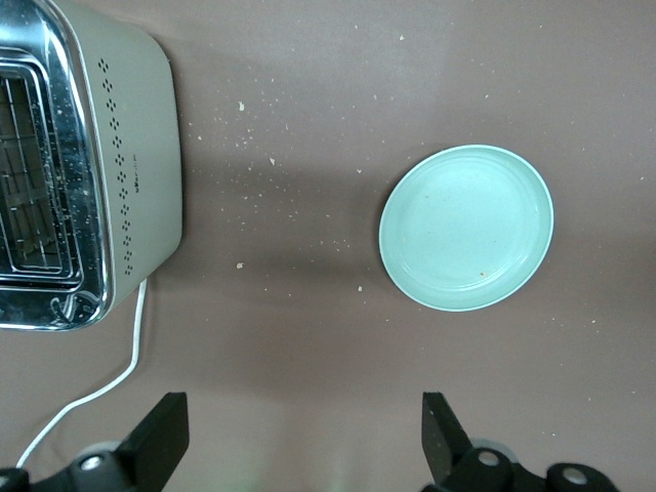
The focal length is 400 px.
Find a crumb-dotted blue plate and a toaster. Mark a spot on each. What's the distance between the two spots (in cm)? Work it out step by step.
Crumb-dotted blue plate: pixel (467, 217), depth ≈ 46.7 cm
Toaster: pixel (92, 183), depth ≈ 27.5 cm
Gap across the image ≈ 32.7 cm
Depth gap = 46.7 − 27.5 = 19.2 cm
Straight-line distance = √(gap across the image² + depth gap²) = √(32.7² + 19.2²) = 37.9 cm
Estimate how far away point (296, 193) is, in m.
0.460
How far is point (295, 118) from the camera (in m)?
0.431
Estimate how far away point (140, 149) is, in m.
0.335
